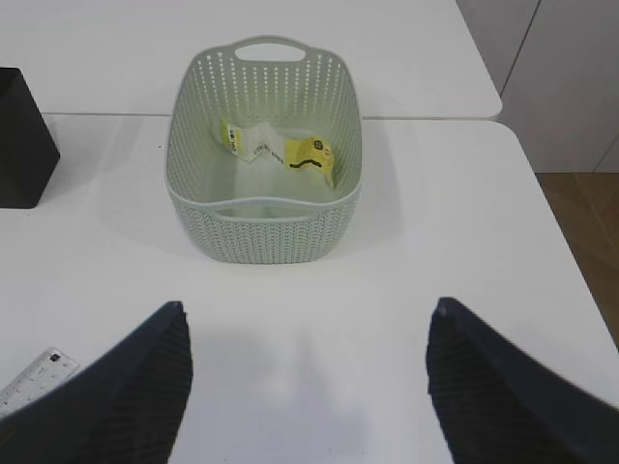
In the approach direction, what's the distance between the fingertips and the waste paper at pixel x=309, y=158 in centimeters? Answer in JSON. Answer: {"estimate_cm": 36}
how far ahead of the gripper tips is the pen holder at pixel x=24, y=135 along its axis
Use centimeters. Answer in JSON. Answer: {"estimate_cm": 32}
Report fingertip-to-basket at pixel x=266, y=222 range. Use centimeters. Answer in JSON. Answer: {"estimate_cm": 23}
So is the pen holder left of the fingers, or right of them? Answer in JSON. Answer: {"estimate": "left"}
